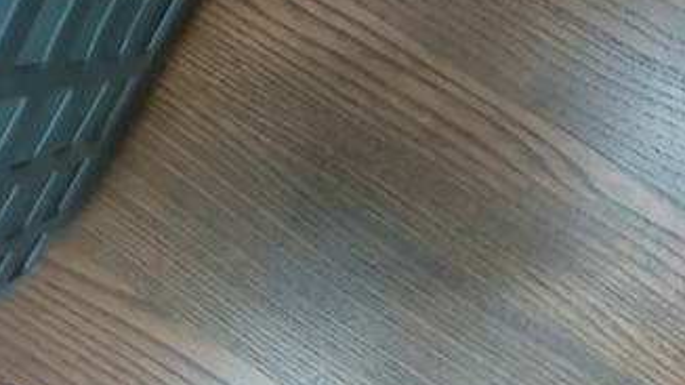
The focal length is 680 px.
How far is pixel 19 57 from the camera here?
19.7 cm

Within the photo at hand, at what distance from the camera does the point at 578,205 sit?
26.8cm

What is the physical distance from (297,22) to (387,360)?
0.149 metres

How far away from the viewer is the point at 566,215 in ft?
0.885

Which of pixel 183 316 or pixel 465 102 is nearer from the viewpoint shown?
pixel 465 102

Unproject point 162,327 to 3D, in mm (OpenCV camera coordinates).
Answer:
(-82, 62, 320)

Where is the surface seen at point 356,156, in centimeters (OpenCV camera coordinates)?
(0.6, -1.5, 28.5)

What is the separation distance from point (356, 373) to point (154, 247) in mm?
107

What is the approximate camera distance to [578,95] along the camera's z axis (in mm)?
261

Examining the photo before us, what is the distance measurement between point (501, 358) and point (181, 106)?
17.4 centimetres

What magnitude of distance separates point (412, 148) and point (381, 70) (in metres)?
0.034

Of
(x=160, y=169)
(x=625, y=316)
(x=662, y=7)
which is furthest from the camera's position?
(x=160, y=169)

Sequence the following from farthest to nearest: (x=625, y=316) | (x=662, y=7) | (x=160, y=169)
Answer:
(x=160, y=169) → (x=625, y=316) → (x=662, y=7)

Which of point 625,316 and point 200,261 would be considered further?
point 200,261

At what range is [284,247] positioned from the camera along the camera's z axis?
0.981ft

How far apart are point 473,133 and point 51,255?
0.203 meters

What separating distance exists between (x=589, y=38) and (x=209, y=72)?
15.6 cm

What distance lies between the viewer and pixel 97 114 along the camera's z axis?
10.66 inches

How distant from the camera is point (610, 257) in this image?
10.57 inches

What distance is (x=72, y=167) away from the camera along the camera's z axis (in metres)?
0.284

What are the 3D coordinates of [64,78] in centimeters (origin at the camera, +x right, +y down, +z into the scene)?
(-9.1, -3.7, 22.8)

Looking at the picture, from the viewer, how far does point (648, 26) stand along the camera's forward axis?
0.823 ft

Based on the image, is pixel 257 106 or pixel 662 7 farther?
pixel 257 106
